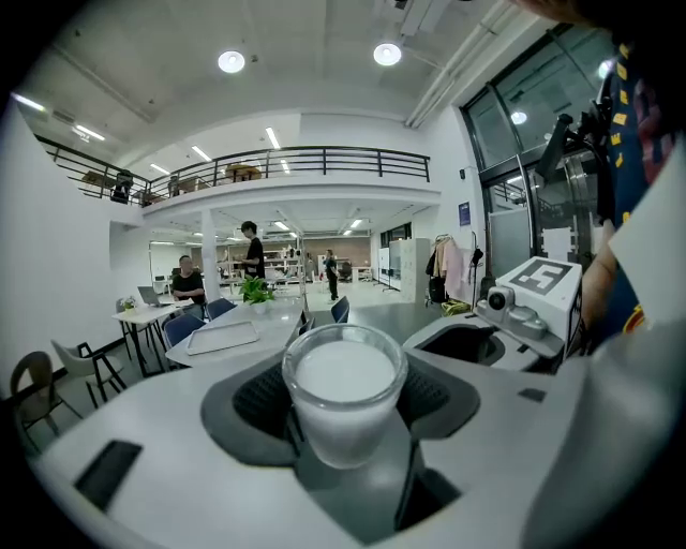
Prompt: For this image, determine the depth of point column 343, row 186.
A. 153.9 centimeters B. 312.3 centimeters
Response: B

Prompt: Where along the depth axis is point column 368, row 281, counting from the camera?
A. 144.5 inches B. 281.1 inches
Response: B

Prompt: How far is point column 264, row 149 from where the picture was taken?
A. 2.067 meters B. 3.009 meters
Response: B

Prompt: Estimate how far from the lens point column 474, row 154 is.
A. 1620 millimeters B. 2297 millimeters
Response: B

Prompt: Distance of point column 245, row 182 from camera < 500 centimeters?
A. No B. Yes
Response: B

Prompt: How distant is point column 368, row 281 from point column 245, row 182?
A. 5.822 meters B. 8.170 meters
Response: A

